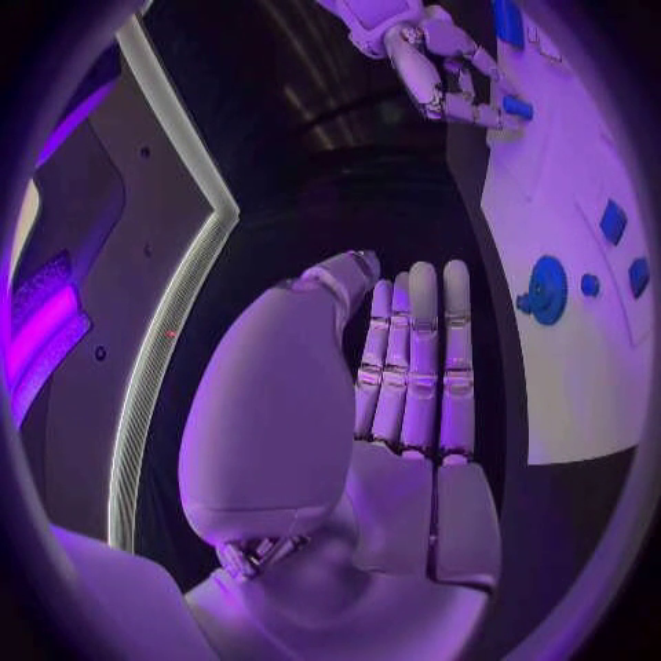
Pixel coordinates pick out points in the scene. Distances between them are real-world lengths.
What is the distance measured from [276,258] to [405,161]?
0.950m

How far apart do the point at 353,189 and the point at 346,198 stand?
84mm

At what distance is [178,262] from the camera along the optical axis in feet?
3.669

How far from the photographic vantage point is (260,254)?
1.116 meters

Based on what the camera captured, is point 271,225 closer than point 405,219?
No

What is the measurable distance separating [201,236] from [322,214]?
1.030 m

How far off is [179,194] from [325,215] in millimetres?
1201

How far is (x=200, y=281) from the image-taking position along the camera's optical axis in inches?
48.70

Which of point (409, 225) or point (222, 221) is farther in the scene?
point (222, 221)

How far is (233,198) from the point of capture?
143.2 centimetres

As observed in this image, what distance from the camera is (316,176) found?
1215mm

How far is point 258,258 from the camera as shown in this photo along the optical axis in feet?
3.637

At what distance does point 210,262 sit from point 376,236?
51.37 inches

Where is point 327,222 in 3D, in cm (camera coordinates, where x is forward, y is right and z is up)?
(100.1, -2.9, 49.8)

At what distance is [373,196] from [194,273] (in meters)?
1.368

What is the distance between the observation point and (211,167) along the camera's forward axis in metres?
1.167

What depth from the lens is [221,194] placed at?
131.0 centimetres

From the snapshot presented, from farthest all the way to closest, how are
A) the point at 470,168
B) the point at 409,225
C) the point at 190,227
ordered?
the point at 190,227 → the point at 409,225 → the point at 470,168

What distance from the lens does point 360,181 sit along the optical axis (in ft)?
3.443

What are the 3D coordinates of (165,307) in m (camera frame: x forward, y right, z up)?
(1.020, -1.204, 0.129)

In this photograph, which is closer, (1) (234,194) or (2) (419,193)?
(2) (419,193)

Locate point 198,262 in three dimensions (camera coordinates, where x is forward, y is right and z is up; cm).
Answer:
(122.0, -106.3, 43.3)

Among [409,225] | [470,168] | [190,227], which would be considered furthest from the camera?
[190,227]
